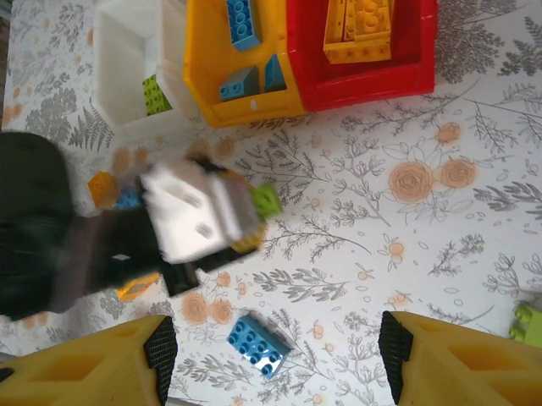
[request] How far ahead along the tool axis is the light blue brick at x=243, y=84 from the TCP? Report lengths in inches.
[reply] 12.4 inches.
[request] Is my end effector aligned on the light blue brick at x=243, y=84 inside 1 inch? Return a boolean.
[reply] False
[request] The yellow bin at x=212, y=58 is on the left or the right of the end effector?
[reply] Left.
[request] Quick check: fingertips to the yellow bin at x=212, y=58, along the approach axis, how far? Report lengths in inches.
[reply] 13.7 inches.
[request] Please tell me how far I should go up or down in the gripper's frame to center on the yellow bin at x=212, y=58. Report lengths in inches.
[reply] 2.4 inches up.
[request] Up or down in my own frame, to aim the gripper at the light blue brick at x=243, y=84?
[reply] Up.
